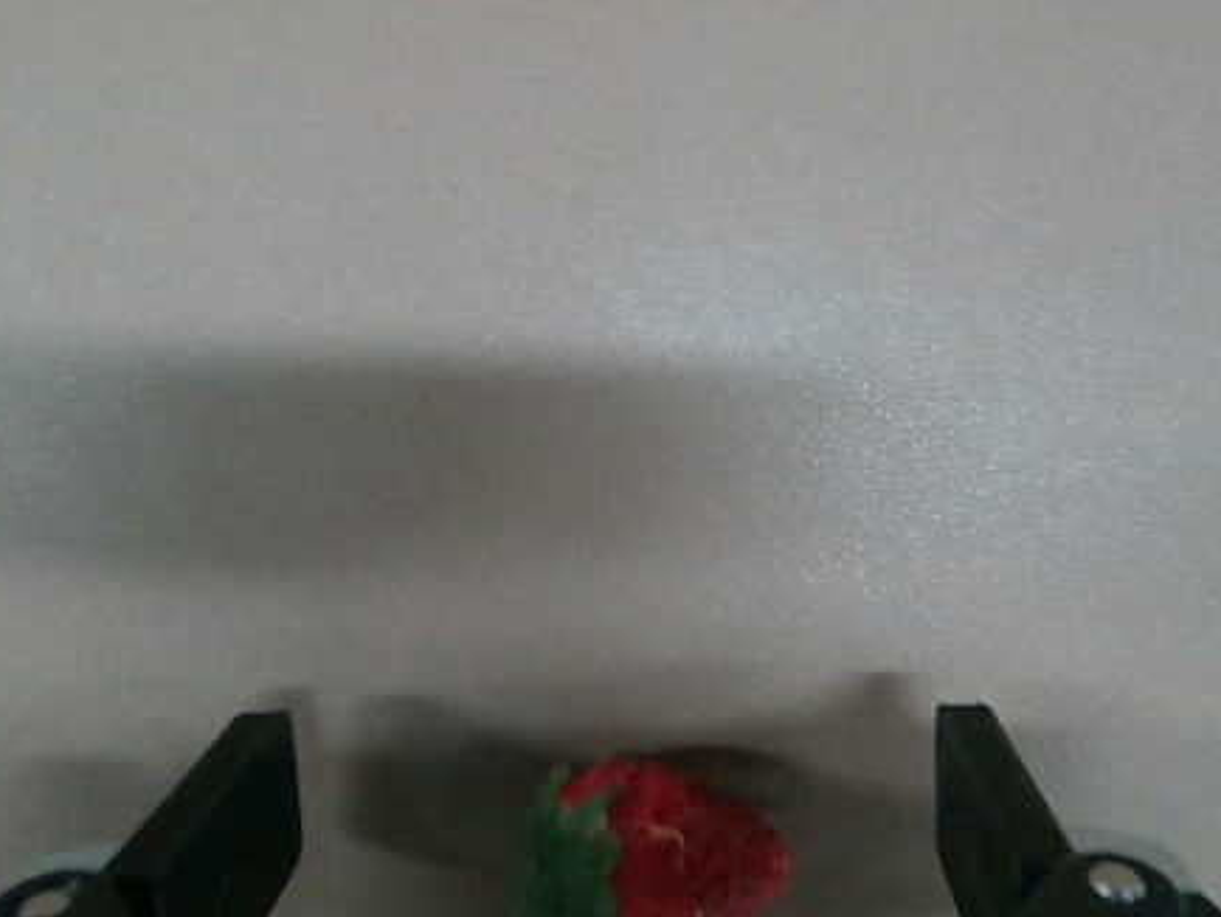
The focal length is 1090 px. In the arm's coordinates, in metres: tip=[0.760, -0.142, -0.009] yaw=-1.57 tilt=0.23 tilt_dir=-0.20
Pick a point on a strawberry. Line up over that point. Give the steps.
Strawberry: at (648, 870)
Spot straight below the gripper: (618, 735)
Offset right in the picture: about 0.004 m
Offset up in the picture: about -0.009 m
Picture right, in the arm's axes = (cos(yaw), sin(yaw)) = (cos(-1.57), sin(-1.57)) = (0.001, -1.000)
Picture up, in the arm's axes = (-sin(yaw), cos(yaw)) = (1.000, 0.001)
Move = offset right * picture right + offset up * picture up = 0.004 * (0.001, -1.000) + (-0.009) * (1.000, 0.001) = (-0.009, -0.004) m
Target = tip + move = (0.760, -0.142) + (-0.009, -0.004) = (0.751, -0.146) m
Distance to move = sqrt((-0.009)^2 + (-0.004)^2) = 0.010 m
Already lined up (within 0.02 m)? 0.010 < 0.02, so yes
